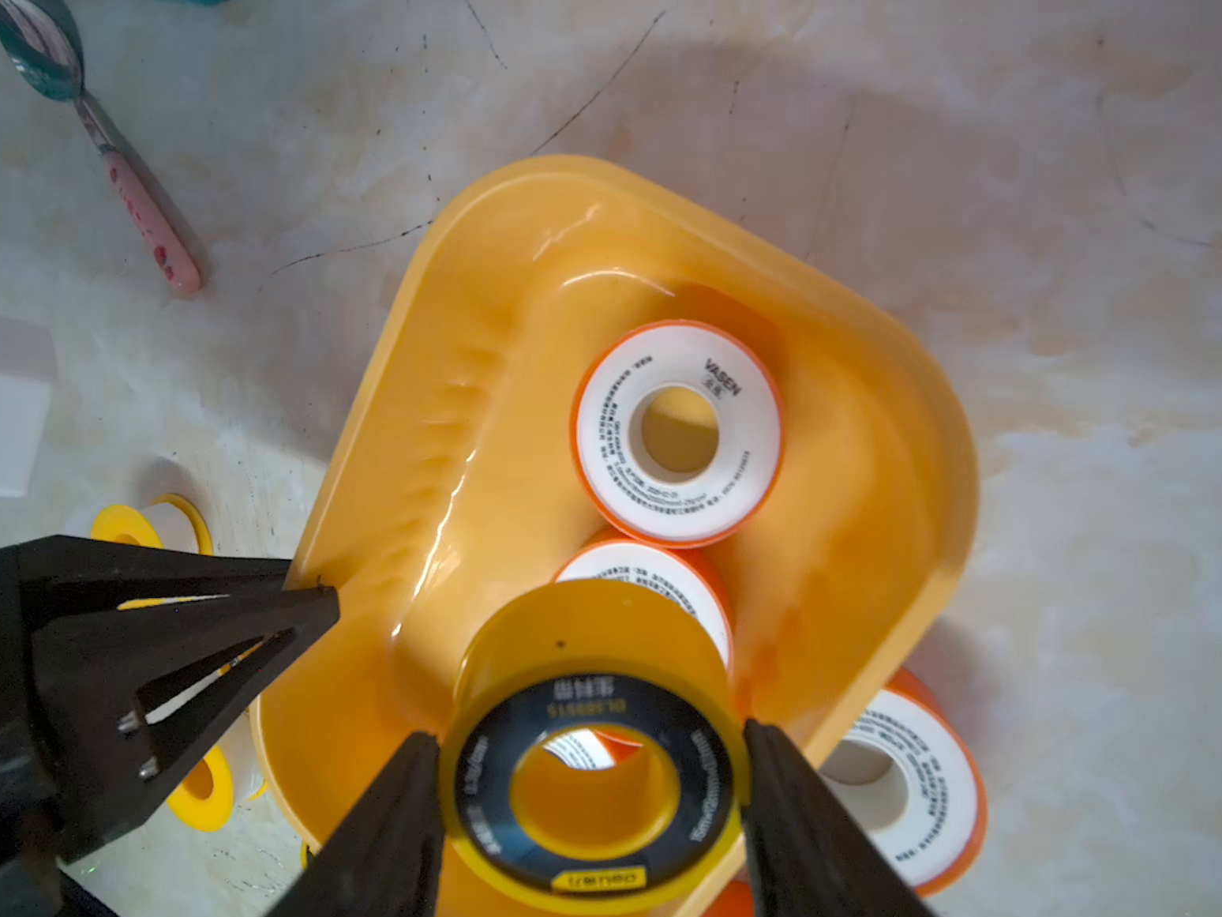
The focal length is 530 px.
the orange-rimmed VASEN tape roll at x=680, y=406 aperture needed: 2.8 inches
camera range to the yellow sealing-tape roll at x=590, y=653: 3.2 inches
